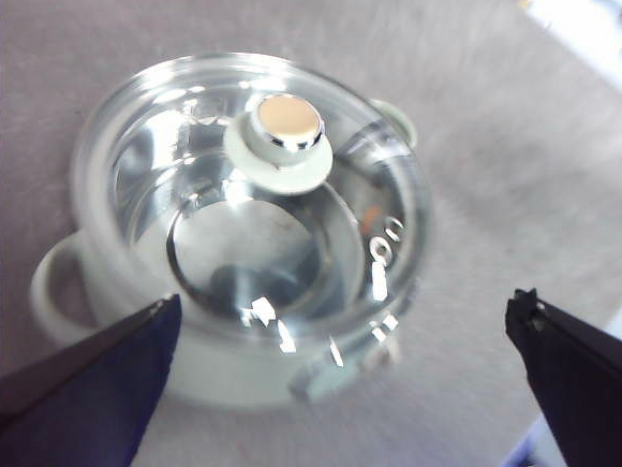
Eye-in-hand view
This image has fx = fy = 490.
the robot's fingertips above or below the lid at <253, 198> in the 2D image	below
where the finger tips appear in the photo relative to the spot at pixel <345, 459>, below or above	above
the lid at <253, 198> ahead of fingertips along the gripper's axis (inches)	12.8
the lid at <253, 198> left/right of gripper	left
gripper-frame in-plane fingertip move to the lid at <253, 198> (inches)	left by 3.5, then down by 3.2
